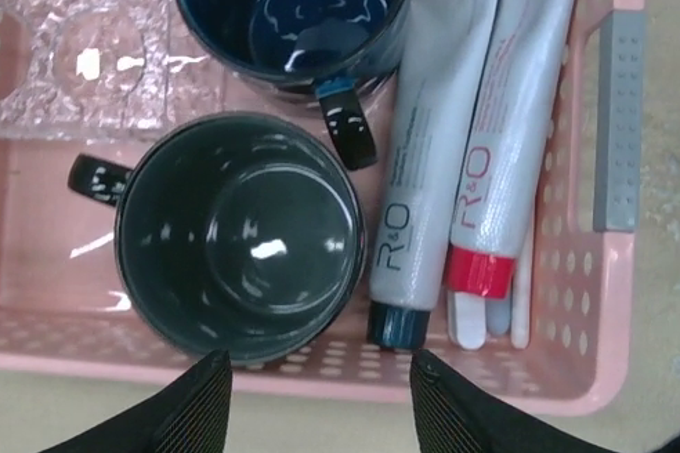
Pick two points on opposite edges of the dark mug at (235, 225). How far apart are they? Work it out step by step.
Physical size ≈ 8.9 cm
Endpoints: (125, 286), (341, 169)
Size in pixels = √((341 − 125)² + (286 − 169)²) = 246 px
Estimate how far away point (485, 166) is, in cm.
25.4
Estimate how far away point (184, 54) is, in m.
0.232
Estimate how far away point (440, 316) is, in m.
0.290
